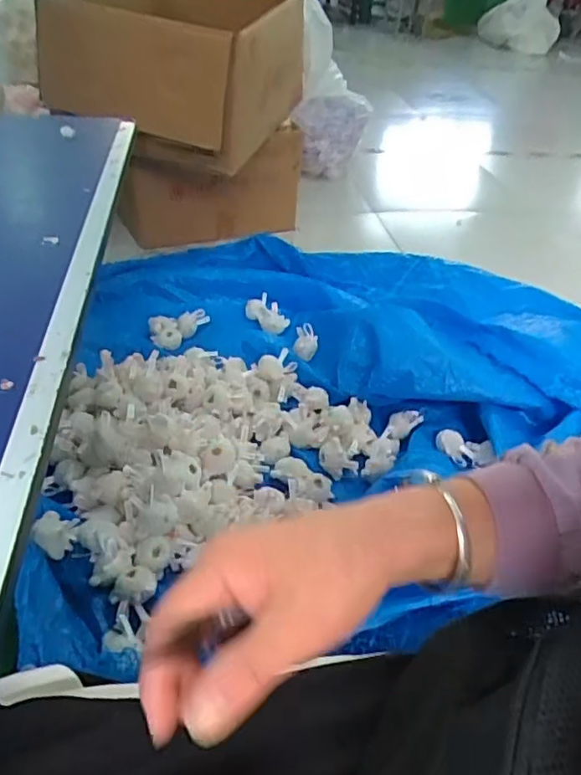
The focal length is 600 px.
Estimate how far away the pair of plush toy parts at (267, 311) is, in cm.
141.8
